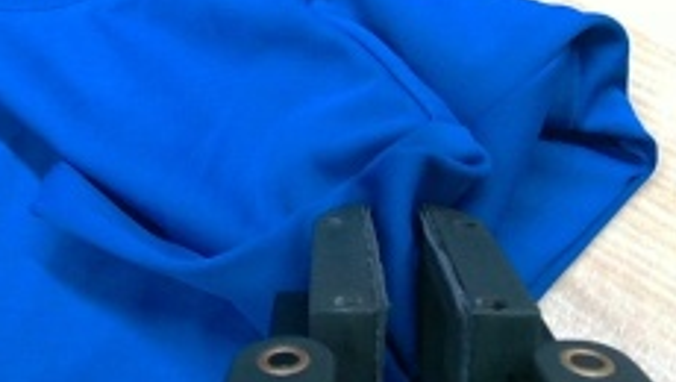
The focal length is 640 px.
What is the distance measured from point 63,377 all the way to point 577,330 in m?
0.085

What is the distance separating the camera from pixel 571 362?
0.224 feet

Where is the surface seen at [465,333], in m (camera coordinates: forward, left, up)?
(0.071, -0.014, -0.016)

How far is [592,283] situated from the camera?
0.376 feet

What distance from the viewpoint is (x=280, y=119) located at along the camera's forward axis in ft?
0.409

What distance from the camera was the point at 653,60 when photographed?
143 millimetres

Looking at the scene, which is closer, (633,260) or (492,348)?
(492,348)

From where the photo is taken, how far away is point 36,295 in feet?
0.343

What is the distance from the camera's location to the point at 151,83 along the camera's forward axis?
137 millimetres

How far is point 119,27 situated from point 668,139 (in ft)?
0.402

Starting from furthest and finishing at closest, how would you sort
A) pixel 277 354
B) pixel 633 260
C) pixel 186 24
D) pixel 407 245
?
pixel 186 24 > pixel 633 260 > pixel 407 245 > pixel 277 354

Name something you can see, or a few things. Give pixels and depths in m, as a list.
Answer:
- shirt [10, 166]: 0.128 m

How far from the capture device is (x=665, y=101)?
13.4cm

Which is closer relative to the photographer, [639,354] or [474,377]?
[474,377]

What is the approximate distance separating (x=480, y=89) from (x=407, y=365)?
56 millimetres

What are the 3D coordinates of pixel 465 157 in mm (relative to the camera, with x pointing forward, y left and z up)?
(103, -20, 5)

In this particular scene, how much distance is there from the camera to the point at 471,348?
71 millimetres

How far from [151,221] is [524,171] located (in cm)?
6.7
